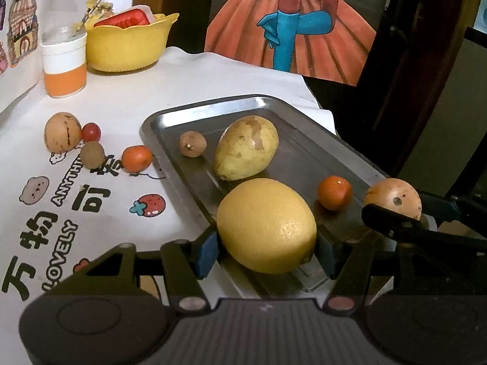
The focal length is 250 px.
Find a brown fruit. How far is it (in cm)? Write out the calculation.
Position in the image: (193, 144)
Endpoints: (178, 144), (207, 144)
Span in the image = 207 - 178 = 29 px
Physical span ≈ 2.9 cm
Depth = focal length * physical span / span in the image = 250 * 2.9 / 29 = 25.0 cm
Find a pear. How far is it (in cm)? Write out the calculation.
Position in the image: (246, 148)
Endpoints: (231, 181), (261, 116)
Span in the image = sqrt((261 - 231)^2 + (181 - 116)^2) = 72 px
Physical span ≈ 6.4 cm
Depth = focal length * physical span / span in the image = 250 * 6.4 / 72 = 22.2 cm
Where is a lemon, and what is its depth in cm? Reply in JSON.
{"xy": [266, 226], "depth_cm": 12.8}
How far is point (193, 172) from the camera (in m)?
0.236
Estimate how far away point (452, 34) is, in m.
0.557
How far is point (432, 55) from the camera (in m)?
0.663
